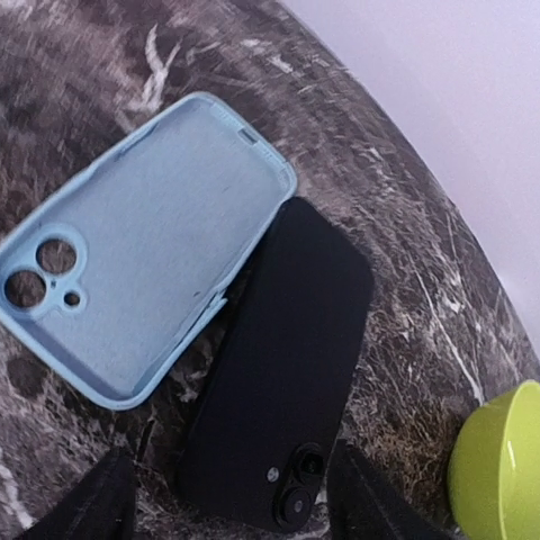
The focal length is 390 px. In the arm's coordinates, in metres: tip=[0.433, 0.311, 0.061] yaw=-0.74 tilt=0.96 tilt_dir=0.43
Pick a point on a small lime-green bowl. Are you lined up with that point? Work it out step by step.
Small lime-green bowl: at (497, 497)
Going straight down, the gripper lands at: (183, 457)
Offset right in the picture: about 0.148 m
Offset up in the picture: about -0.040 m
Picture right, in the arm's axes = (cos(yaw), sin(yaw)) = (cos(-0.74), sin(-0.74)) = (0.738, -0.674)
Picture up, in the arm's axes = (-sin(yaw), cos(yaw)) = (0.674, 0.738)
Move = offset right * picture right + offset up * picture up = 0.148 * (0.738, -0.674) + (-0.040) * (0.674, 0.738) = (0.082, -0.129) m
Target = tip + move = (0.433, 0.311) + (0.082, -0.129) = (0.515, 0.182) m
Length of the move = sqrt(0.082^2 + (-0.129)^2) = 0.153 m
Lined up (within 0.02 m)? 0.153 >= 0.02, so no
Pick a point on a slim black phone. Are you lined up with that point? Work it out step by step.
Slim black phone: at (262, 430)
Going straight down, the gripper lands at: (183, 457)
Offset right in the picture: about 0.034 m
Offset up in the picture: about 0.010 m
Picture right, in the arm's axes = (cos(yaw), sin(yaw)) = (cos(-0.74), sin(-0.74)) = (0.738, -0.674)
Picture up, in the arm's axes = (-sin(yaw), cos(yaw)) = (0.674, 0.738)
Move = offset right * picture right + offset up * picture up = 0.034 * (0.738, -0.674) + 0.010 * (0.674, 0.738) = (0.032, -0.016) m
Target = tip + move = (0.433, 0.311) + (0.032, -0.016) = (0.465, 0.295) m
Length of the move = sqrt(0.032^2 + (-0.016)^2) = 0.036 m
Lined up (within 0.02 m)? 0.036 >= 0.02, so no
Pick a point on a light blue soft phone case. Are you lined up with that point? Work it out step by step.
Light blue soft phone case: at (163, 219)
Going straight down, the gripper lands at: (183, 457)
Offset right in the picture: about -0.009 m
Offset up in the picture: about 0.095 m
Picture right, in the arm's axes = (cos(yaw), sin(yaw)) = (cos(-0.74), sin(-0.74)) = (0.738, -0.674)
Picture up, in the arm's axes = (-sin(yaw), cos(yaw)) = (0.674, 0.738)
Move = offset right * picture right + offset up * picture up = -0.009 * (0.738, -0.674) + 0.095 * (0.674, 0.738) = (0.057, 0.076) m
Target = tip + move = (0.433, 0.311) + (0.057, 0.076) = (0.490, 0.387) m
Length of the move = sqrt(0.057^2 + 0.076^2) = 0.095 m
Lined up (within 0.02 m)? 0.095 >= 0.02, so no
